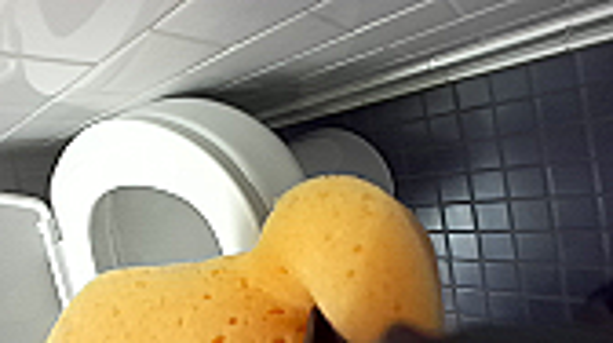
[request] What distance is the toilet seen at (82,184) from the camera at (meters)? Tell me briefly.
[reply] The camera sees the toilet seen at (82,184) at a depth of 0.412 m.
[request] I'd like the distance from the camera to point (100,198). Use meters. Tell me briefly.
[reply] Point (100,198) appears at a camera distance of 0.445 m.
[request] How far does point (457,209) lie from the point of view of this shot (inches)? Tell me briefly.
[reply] From where the picture was taken, point (457,209) is about 22.2 in away.
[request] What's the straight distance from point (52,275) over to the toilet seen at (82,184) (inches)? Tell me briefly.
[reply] The estimated distance from the toilet seen at (82,184) to point (52,275) is 7.6 in.
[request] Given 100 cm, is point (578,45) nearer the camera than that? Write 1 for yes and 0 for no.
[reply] 1
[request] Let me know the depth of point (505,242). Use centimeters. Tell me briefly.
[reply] In this image, the depth of point (505,242) is roughly 52.7 cm.
